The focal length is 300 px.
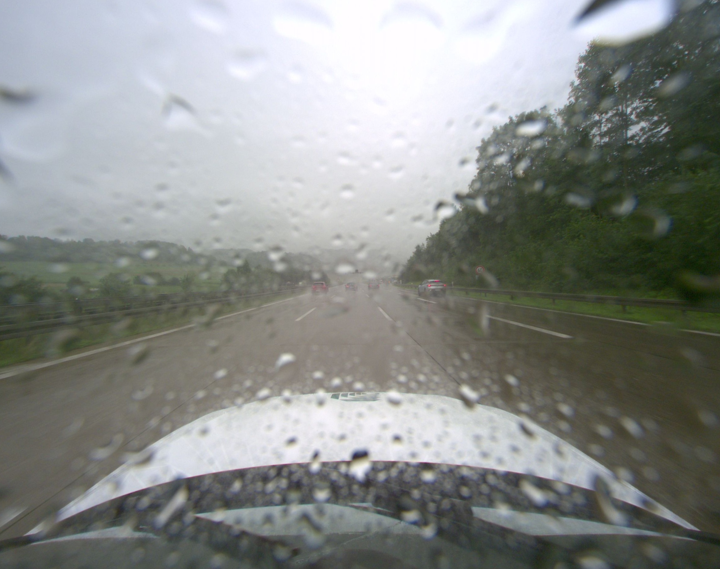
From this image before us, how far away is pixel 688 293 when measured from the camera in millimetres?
13196

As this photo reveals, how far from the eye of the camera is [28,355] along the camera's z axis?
20.4ft

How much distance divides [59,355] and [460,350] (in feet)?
30.0

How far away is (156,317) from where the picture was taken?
11.4m

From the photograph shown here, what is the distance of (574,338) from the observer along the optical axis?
7.63 meters

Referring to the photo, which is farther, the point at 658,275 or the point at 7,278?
the point at 7,278

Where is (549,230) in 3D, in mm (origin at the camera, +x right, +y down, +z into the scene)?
(20462, -5808, 33058)

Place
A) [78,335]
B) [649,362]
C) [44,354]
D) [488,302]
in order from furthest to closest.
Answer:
[488,302]
[78,335]
[44,354]
[649,362]

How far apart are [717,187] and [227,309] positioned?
2086 centimetres

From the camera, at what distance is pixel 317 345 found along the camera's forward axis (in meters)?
7.29

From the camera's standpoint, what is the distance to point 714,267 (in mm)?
11790

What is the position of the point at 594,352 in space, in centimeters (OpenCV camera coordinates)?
(470, 135, 618)

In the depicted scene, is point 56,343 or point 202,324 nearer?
point 56,343

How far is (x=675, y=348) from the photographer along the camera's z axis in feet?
20.9

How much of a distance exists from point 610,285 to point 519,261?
9802 millimetres

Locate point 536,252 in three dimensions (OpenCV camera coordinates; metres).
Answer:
(16.21, -2.91, 28.04)

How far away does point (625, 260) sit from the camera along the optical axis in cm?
1700

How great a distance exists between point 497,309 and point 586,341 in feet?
61.2

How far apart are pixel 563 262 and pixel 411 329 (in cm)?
1743

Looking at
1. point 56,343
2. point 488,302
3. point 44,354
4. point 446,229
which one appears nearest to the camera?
point 44,354

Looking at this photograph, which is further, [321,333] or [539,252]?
[539,252]

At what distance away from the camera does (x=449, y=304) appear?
85.9 ft

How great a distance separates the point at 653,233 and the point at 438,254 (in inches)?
1973
